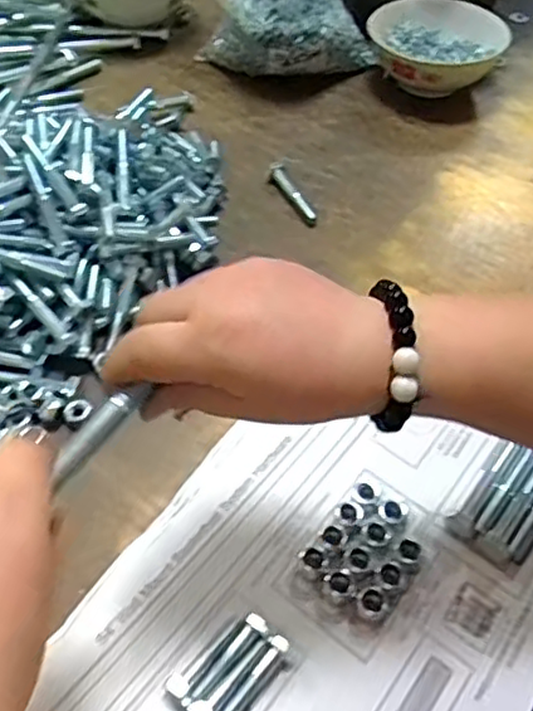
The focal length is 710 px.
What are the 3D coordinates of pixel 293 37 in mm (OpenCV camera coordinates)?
(26, -303, 652)

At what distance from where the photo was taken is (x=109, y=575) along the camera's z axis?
0.383 m

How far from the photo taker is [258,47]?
65.9cm

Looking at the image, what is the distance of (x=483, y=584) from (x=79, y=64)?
24.59 inches

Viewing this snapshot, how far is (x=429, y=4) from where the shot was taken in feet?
2.309

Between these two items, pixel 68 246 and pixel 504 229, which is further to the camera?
pixel 504 229

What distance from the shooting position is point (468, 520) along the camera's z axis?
38.3 centimetres

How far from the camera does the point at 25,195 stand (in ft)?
1.595

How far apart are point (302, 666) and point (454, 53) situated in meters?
0.601

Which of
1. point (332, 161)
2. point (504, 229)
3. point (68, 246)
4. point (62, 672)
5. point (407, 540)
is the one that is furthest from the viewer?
point (332, 161)

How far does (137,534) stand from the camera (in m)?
0.410

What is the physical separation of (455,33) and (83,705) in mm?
674

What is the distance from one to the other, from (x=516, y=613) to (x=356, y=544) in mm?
84

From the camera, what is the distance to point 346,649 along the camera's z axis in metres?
0.353

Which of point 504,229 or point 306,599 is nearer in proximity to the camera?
point 306,599

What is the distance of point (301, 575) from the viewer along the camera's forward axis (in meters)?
0.373

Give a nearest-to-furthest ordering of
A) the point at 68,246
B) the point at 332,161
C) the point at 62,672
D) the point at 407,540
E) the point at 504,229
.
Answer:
the point at 62,672, the point at 407,540, the point at 68,246, the point at 504,229, the point at 332,161

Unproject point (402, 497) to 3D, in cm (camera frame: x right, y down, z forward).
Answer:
(7.6, 7.8, 40.4)

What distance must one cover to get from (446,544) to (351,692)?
0.300ft

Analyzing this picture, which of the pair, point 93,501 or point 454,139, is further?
point 454,139

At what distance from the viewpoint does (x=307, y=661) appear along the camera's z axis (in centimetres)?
35.1

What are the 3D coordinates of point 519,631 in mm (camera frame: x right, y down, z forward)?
(124, 134, 360)

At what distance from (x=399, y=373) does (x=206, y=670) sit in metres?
0.170
